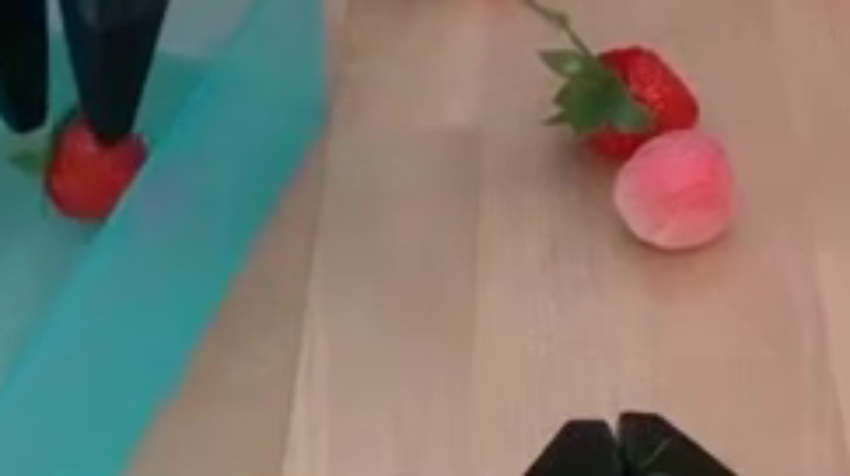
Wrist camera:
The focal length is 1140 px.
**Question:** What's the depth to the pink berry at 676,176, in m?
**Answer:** 0.303

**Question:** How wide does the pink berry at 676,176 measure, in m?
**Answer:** 0.032

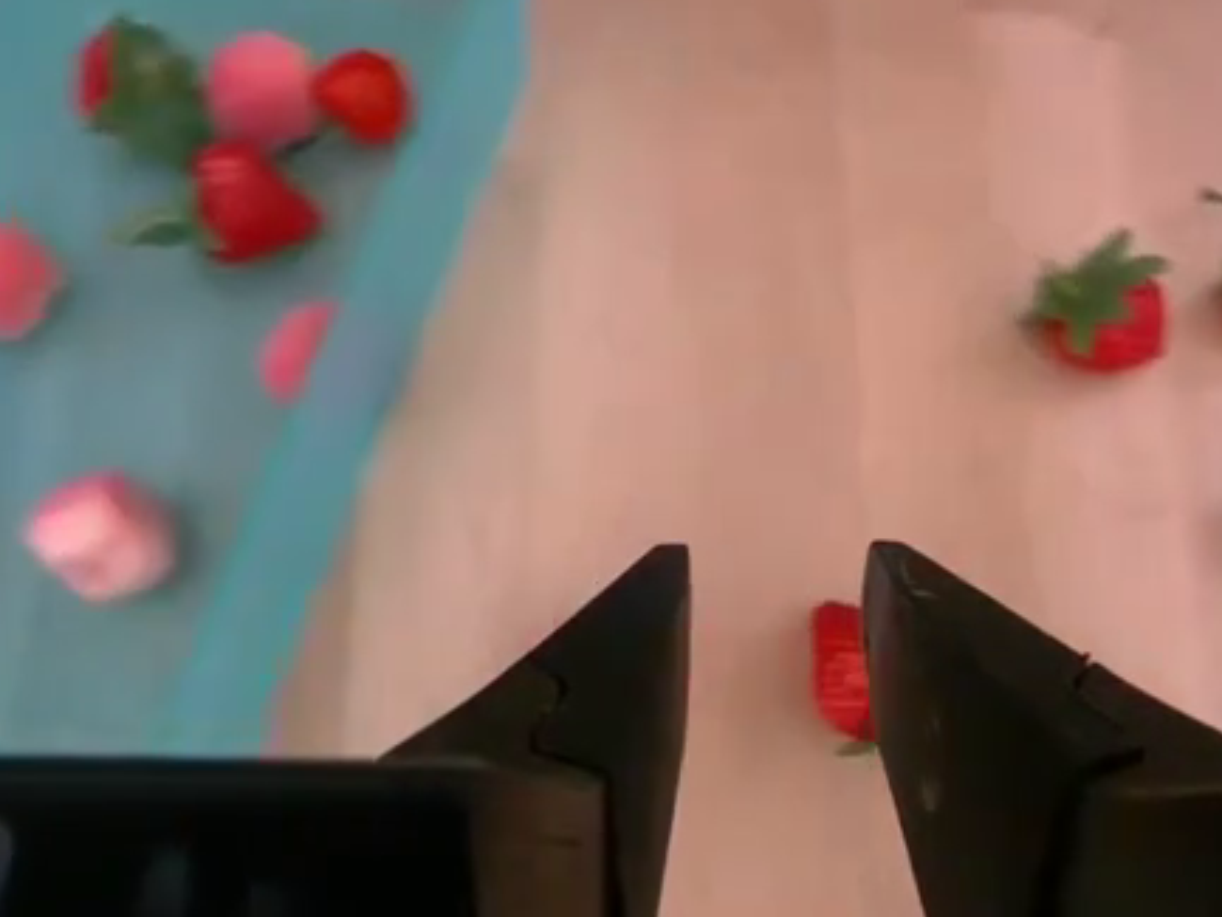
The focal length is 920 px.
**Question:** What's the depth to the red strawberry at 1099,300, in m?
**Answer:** 0.253

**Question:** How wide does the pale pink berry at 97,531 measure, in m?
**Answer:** 0.033

